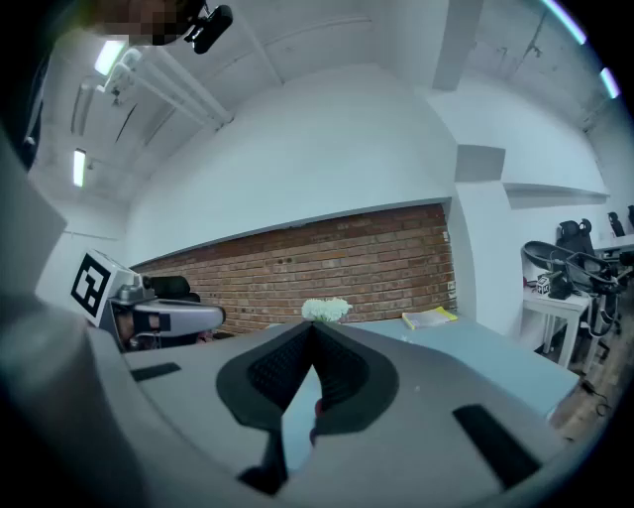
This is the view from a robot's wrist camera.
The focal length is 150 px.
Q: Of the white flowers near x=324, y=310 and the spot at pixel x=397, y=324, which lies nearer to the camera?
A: It looks like the white flowers near x=324, y=310 is nearer.
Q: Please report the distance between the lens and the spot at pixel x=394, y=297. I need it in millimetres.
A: Around 815 mm.
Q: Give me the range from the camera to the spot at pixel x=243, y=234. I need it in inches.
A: Depth: 41.1 in.
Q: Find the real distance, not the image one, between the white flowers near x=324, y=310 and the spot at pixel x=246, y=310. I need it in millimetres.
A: Straight line: 986 mm.
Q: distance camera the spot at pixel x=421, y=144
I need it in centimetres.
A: 70.9 cm or so.
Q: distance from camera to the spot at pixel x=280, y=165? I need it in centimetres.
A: About 98.1 cm from the camera.
